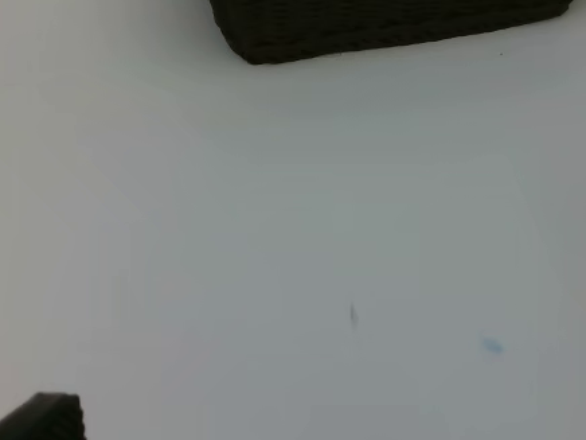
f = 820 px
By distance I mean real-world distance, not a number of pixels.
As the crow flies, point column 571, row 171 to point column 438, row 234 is 8.7 cm.
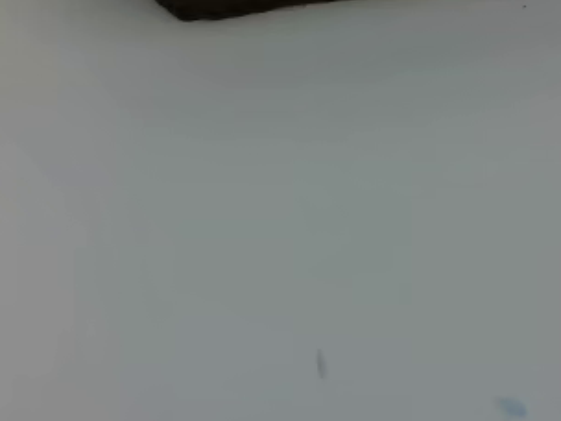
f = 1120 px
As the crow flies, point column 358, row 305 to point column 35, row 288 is 11.9 cm.
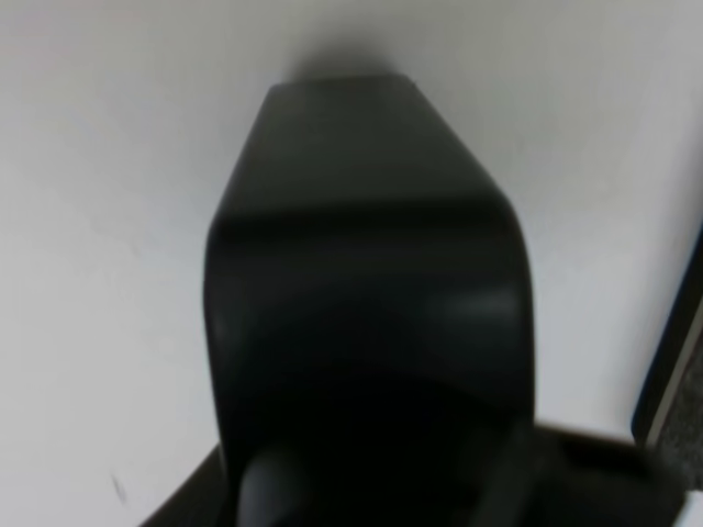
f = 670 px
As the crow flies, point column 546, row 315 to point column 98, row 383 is 12.0 cm.
